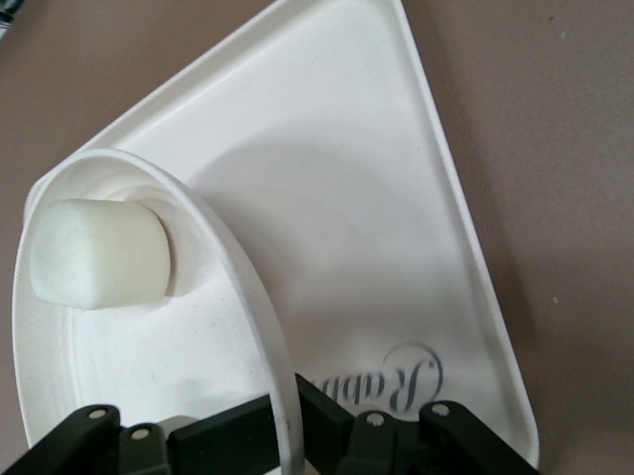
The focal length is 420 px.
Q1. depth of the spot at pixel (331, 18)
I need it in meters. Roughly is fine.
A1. 0.18 meters

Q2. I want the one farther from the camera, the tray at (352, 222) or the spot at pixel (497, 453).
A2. The tray at (352, 222)

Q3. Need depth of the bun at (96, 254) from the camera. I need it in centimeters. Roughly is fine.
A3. 17 centimeters

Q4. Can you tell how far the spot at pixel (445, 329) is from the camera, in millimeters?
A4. 161 millimeters

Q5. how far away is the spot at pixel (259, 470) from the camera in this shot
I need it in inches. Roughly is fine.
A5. 4 inches

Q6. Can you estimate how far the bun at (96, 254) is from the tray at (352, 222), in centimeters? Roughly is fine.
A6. 11 centimeters

